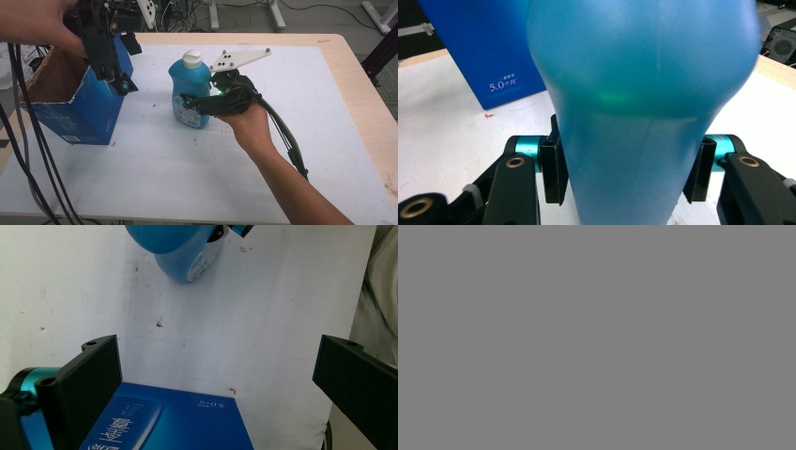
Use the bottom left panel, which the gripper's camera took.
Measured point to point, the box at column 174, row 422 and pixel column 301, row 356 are 191 mm apart.
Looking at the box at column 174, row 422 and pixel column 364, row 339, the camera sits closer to the box at column 174, row 422.
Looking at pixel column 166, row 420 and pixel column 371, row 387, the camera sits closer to pixel column 371, row 387.
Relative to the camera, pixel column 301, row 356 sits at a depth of 279 mm.
